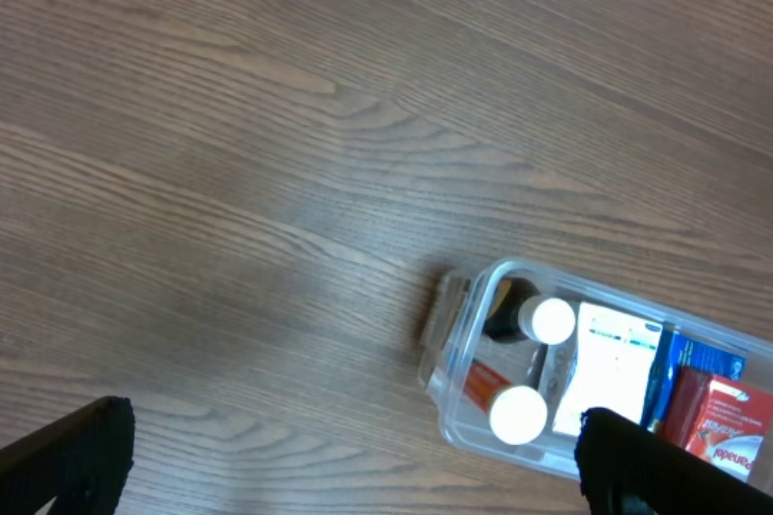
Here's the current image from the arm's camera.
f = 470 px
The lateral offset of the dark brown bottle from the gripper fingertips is 11.8cm to the right.
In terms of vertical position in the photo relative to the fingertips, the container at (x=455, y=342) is further up.
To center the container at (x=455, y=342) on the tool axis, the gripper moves 6.9cm to the right and 11.8cm down.
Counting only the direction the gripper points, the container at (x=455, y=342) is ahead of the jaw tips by 18.8cm.
